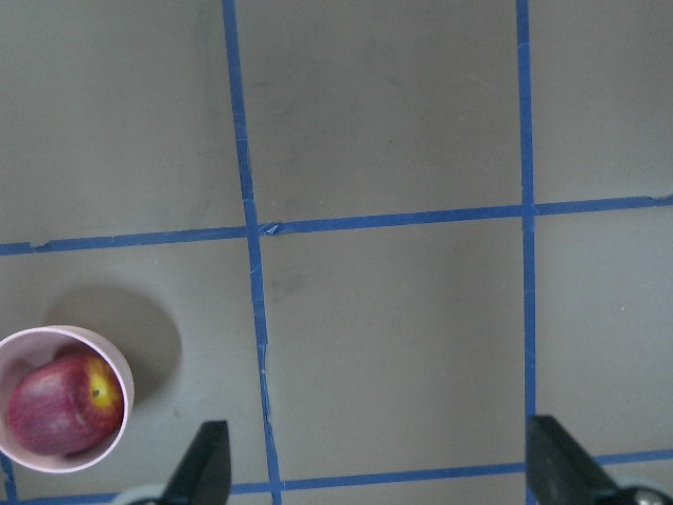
* **fingertip-to-bowl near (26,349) lateral offset (inches; positive means right):** -10.7
* **distance, fingertips to the apple (inches):** 11.6
* **TCP approach distance the bowl (inches):** 9.3
